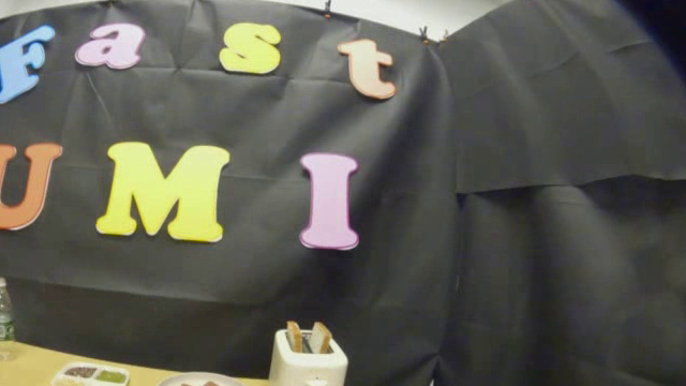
I want to know how far the white toaster at [303, 376] is from the camera. Tell me briefly.

The depth at the white toaster at [303, 376] is 48.6 centimetres.

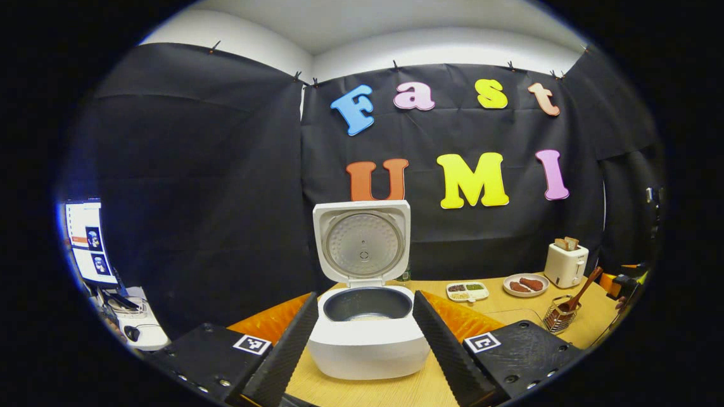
I want to know how far the white rice cooker at [368, 344] is from the camera. Answer in a sentence.

The depth at the white rice cooker at [368, 344] is 20.9 centimetres.

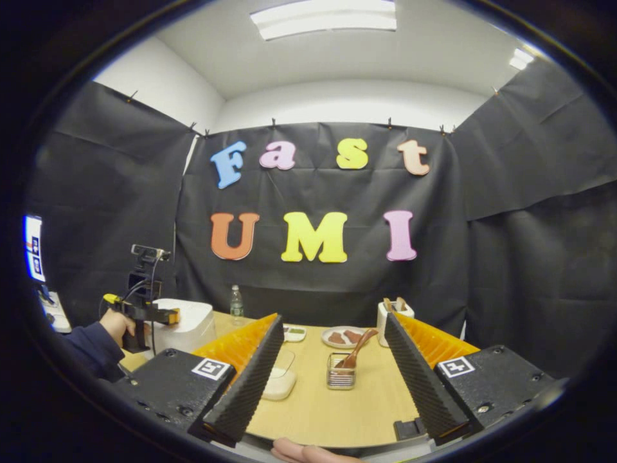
I want to know how far the wooden spoon at [356, 348] is from the camera. Tell me briefly.

The depth at the wooden spoon at [356, 348] is 43.6 centimetres.

